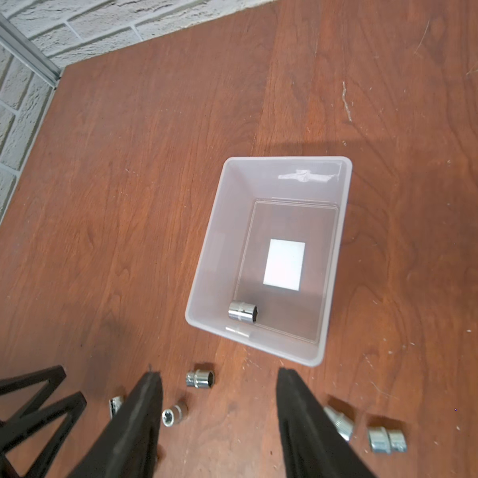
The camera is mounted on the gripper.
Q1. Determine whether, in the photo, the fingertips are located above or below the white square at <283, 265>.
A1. In the photo, the fingertips are below the white square at <283, 265>.

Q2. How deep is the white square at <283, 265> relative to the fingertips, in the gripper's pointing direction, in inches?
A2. 6.7 in more.

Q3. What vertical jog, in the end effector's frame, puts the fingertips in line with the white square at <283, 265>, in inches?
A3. You'd move 2.3 in down.

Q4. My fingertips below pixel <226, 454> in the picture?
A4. No.

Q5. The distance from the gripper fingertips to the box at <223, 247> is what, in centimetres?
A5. I'd put it at 17.3 cm.

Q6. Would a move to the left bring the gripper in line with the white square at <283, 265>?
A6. no

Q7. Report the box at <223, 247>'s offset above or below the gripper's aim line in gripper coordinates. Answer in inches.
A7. The gripper should go 1.6 in down.

